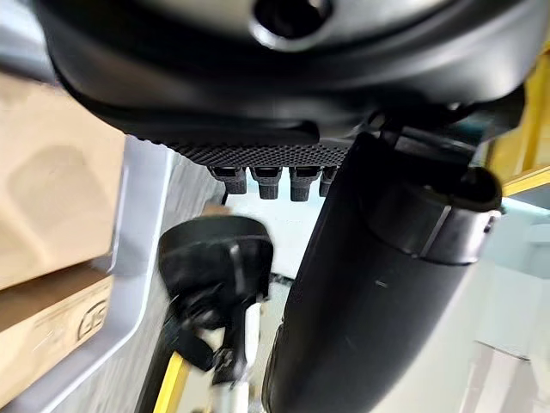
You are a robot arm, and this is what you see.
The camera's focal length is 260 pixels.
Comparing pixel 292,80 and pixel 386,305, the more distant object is pixel 386,305.
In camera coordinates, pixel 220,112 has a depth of 61 millimetres.
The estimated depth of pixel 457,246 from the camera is 65 millimetres.
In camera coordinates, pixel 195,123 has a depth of 65 millimetres.
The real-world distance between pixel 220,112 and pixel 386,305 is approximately 67 millimetres.
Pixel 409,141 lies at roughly 61 millimetres from the camera.
